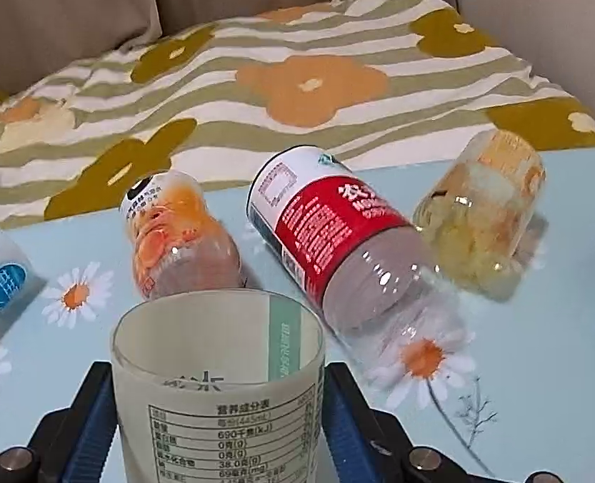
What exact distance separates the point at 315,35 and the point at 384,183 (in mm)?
859

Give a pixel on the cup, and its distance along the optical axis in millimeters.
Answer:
[219,455], 88 millimeters

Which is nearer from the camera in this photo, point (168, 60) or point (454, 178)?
point (454, 178)

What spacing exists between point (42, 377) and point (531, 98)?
2.372ft

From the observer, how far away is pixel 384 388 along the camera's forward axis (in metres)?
0.21

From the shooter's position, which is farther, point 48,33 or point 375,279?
point 48,33

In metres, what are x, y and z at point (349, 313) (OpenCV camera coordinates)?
(0.026, 0.035, 0.211)

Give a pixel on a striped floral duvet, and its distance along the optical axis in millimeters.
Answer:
(287, 98), 804 millimeters

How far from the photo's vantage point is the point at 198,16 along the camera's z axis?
135.2 cm

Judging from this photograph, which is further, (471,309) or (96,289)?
(96,289)

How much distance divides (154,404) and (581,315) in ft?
0.78

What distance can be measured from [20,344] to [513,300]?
32.2 cm

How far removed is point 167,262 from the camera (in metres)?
0.21

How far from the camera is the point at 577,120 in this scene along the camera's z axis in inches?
17.57

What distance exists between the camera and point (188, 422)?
0.09 metres

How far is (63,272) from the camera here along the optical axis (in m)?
0.30

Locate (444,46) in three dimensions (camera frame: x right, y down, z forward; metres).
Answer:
(0.337, -0.423, 0.858)

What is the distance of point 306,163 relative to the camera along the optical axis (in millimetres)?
244

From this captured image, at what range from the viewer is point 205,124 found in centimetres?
72.3
